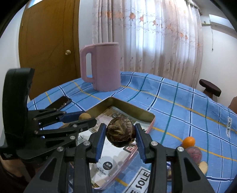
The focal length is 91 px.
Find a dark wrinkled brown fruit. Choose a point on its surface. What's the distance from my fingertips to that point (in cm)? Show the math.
Where the fingertips would meet: pixel (120, 127), depth ≈ 12.9 cm
Dark wrinkled brown fruit: pixel (120, 133), depth ≈ 10.1 cm
Ahead = object depth − fingertip depth = 10.1 − 12.9 = -2.8 cm
Right of the fingertips ≈ 0.0 cm
Down from the fingertips ≈ -0.1 cm
Distance = √(ahead² + right² + down²) = √((-2.8)² + 0.0² + (-0.1)²) = 2.8 cm
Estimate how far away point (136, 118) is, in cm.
25.3
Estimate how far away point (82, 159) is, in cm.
5.6
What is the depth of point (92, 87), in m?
0.441
